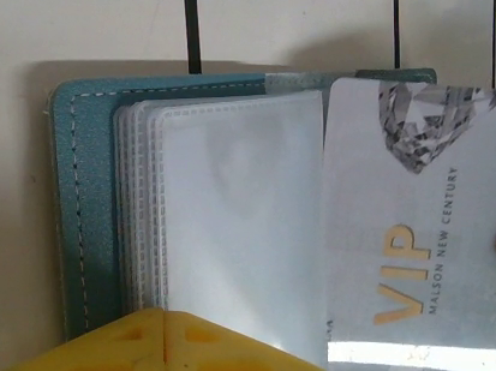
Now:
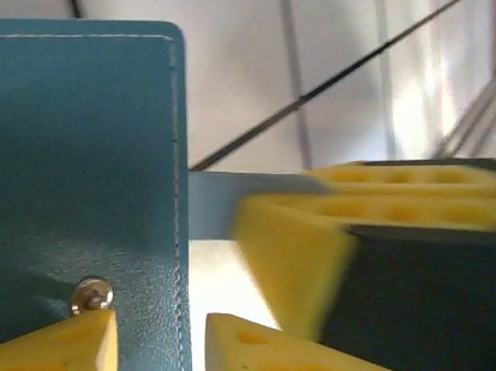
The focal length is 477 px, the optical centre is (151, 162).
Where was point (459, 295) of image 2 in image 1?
out of view
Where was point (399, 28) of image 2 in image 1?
out of view
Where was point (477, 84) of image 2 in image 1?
out of view
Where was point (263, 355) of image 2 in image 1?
on the gripper
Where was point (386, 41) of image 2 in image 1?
out of view
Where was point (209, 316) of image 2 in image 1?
on the gripper
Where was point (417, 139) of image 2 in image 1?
out of view
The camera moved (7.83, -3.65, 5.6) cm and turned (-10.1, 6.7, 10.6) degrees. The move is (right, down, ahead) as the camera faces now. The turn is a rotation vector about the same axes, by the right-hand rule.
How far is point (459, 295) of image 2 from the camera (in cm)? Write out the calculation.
In image 1: out of view, so can't triangulate
Depth ≈ 9.1 cm
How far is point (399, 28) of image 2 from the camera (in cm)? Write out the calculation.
In image 1: out of view, so can't triangulate
Depth ≈ 27.7 cm
